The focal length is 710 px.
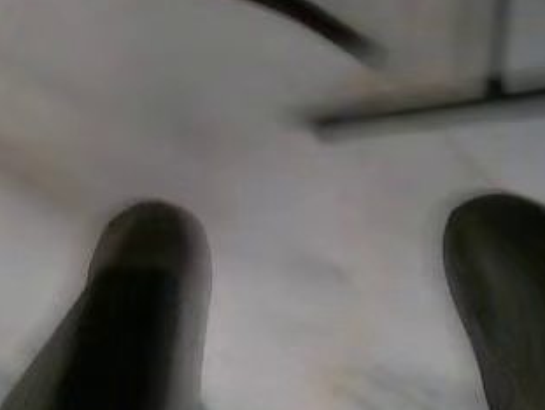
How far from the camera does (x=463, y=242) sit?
0.312ft

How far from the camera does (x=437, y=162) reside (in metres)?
0.695

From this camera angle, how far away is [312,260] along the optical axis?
666 millimetres

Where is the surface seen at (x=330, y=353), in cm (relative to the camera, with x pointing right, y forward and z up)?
(5.2, 66.1, -13.7)

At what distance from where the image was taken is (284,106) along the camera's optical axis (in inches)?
26.81

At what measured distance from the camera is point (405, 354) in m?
0.668

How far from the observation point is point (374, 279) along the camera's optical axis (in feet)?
2.200

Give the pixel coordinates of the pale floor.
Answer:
[188, 49]

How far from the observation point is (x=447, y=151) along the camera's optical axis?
2.298 feet

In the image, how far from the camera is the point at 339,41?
2.337 feet
